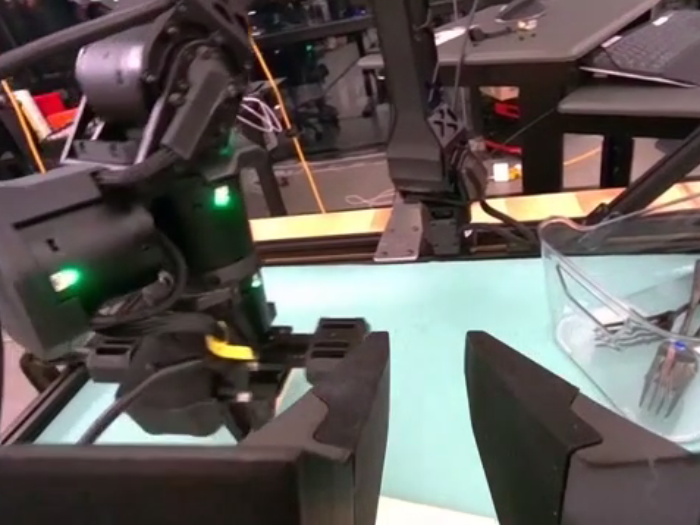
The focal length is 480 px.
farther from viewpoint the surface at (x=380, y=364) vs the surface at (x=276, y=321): The surface at (x=276, y=321)
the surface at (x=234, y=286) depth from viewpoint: 27.0 centimetres
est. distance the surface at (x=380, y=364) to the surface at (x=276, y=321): 43.4 centimetres
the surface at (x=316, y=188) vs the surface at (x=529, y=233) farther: The surface at (x=316, y=188)
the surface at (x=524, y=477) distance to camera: 7.0 centimetres
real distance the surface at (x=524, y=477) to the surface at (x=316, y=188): 294.8 centimetres
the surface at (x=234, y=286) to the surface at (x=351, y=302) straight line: 25.2 centimetres
